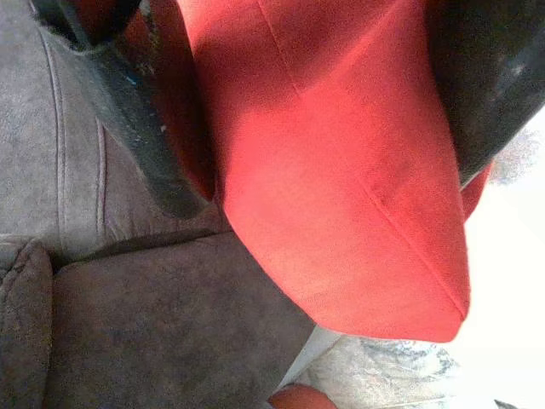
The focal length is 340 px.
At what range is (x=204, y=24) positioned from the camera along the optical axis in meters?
0.067

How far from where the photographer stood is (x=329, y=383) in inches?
25.42

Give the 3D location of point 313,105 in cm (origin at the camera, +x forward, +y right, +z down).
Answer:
(6.0, 0.7, -1.8)

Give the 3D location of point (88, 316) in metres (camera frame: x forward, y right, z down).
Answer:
(0.300, -0.168, 0.097)

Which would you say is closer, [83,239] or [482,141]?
[482,141]

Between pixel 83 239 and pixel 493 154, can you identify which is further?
pixel 83 239

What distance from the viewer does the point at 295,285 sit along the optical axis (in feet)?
0.249

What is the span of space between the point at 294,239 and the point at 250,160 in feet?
0.061

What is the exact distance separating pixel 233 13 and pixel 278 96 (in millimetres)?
19

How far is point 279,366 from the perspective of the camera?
427 millimetres

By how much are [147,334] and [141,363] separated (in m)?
0.027

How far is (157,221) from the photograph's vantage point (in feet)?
1.193

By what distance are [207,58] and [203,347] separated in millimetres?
350

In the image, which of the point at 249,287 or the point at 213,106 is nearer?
the point at 213,106

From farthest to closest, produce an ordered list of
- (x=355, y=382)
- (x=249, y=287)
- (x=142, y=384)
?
(x=355, y=382)
(x=249, y=287)
(x=142, y=384)

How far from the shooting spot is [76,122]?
36.0 centimetres

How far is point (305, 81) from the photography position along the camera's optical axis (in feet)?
0.200

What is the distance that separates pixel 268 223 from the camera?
71mm

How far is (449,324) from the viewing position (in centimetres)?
6.5

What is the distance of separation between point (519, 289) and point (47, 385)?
536 mm

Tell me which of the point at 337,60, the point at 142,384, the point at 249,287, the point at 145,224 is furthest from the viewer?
the point at 249,287

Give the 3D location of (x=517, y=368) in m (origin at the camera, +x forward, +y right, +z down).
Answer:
(0.454, 0.329, 0.218)

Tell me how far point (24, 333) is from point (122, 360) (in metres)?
0.091
